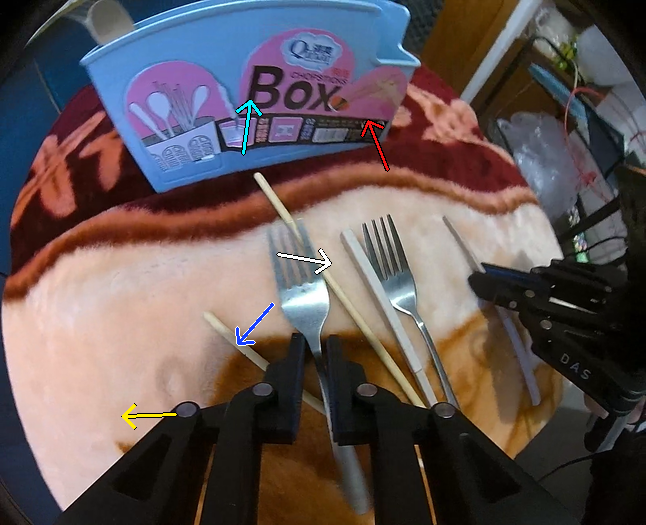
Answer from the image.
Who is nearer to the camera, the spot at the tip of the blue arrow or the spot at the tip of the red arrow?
spot at the tip of the blue arrow
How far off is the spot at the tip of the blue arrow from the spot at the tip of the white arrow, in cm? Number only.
6.4
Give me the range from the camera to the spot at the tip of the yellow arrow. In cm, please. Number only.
9.3
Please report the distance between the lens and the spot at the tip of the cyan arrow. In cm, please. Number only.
10.1
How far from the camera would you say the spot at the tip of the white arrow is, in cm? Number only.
13.5
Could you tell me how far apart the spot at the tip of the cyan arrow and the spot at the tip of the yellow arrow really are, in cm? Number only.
18.6
